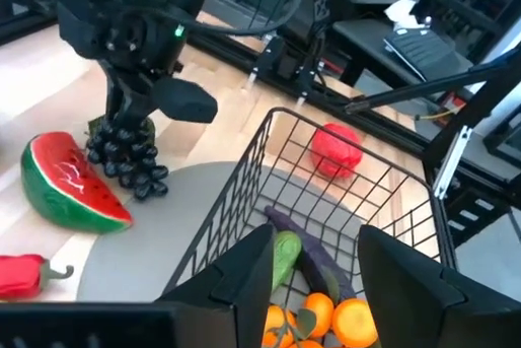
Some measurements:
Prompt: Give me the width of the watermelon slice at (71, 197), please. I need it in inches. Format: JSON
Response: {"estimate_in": 2.6}

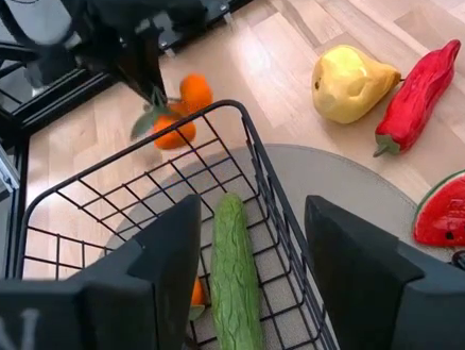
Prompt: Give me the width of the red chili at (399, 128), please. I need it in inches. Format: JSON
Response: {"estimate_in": 1.4}

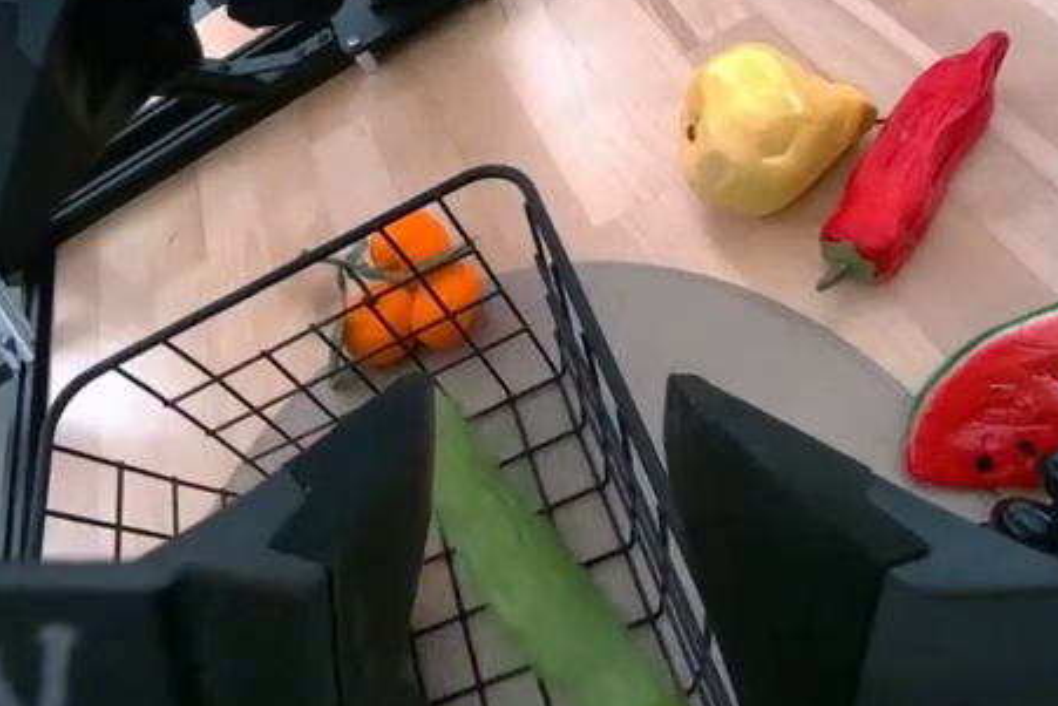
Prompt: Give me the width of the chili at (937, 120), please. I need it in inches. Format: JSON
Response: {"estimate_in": 1.4}

